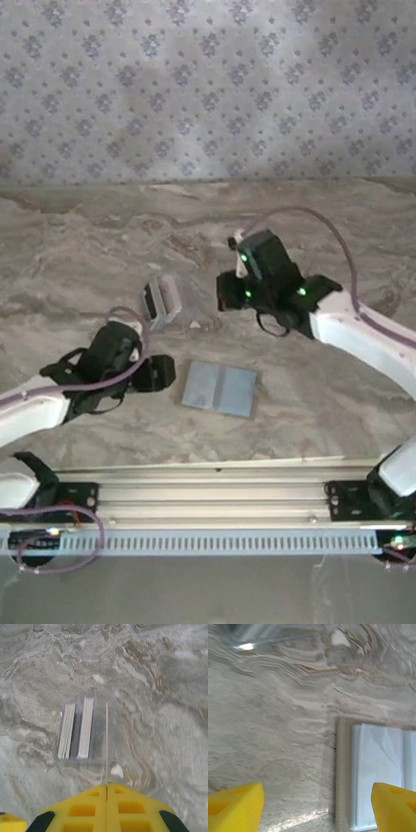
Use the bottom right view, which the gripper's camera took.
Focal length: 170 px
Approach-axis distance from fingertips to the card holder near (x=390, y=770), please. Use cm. 7.0 cm forward.
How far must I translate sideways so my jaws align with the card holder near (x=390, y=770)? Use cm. For the card holder near (x=390, y=770): 7.6 cm right.
